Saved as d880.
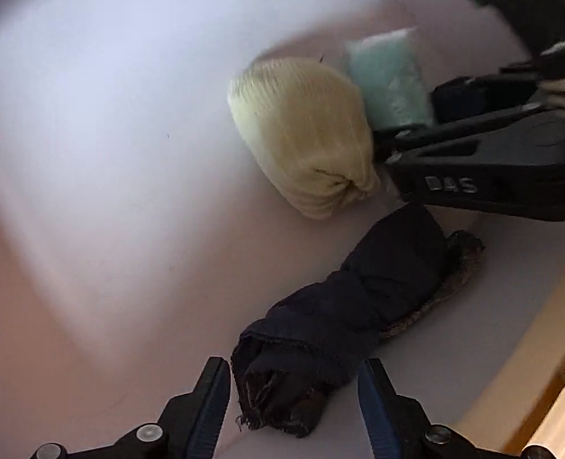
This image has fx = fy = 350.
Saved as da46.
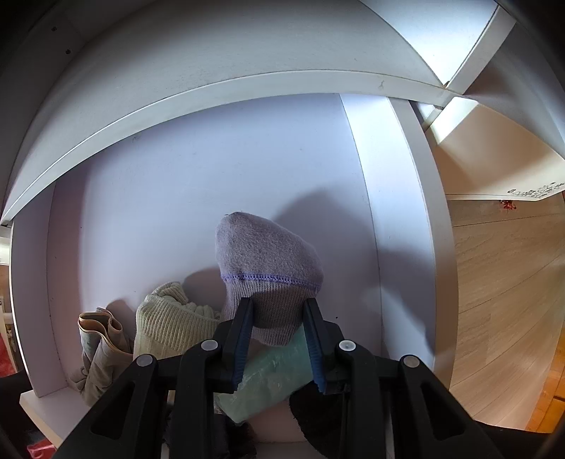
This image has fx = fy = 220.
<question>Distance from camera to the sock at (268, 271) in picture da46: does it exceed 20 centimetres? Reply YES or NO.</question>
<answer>NO.</answer>
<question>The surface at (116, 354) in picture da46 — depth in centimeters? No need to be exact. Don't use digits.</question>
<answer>Fifteen centimetres.</answer>
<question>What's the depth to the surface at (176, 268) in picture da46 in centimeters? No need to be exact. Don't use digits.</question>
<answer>Nineteen centimetres.</answer>
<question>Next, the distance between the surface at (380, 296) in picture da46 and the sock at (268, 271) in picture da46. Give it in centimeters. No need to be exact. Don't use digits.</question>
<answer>Twelve centimetres.</answer>
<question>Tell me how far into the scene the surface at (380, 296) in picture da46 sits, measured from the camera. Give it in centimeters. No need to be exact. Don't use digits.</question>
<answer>Seventeen centimetres.</answer>
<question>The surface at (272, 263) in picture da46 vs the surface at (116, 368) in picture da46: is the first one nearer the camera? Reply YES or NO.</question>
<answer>YES.</answer>
